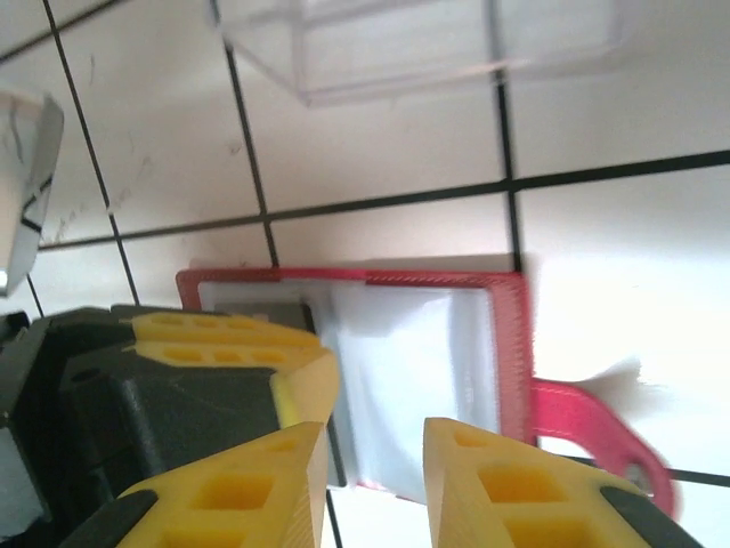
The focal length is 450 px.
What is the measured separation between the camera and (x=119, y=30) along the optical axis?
19.4 cm

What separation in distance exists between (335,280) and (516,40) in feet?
0.338

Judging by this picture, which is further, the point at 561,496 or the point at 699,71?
the point at 699,71

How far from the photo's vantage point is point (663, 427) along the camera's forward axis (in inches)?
5.66

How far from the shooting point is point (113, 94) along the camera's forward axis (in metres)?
0.207

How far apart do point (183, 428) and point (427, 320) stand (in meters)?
0.091

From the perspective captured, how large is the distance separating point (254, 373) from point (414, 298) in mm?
72

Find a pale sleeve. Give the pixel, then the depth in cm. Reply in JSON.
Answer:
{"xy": [411, 365], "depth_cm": 17.2}

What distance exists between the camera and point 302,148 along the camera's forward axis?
0.172 m

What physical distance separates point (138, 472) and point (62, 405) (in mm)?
24

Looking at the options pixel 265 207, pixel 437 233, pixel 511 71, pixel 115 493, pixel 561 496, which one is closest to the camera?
pixel 561 496

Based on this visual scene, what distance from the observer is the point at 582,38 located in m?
0.122

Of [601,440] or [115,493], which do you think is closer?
[115,493]

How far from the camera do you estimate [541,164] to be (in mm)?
137

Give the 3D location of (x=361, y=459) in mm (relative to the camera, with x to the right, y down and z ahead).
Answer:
(-2, 80, 198)

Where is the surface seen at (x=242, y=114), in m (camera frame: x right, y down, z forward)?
(-0.049, -0.066, 0.179)

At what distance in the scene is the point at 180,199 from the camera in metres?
0.208

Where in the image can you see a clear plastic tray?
[422,46]

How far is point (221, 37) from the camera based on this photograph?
0.568 feet
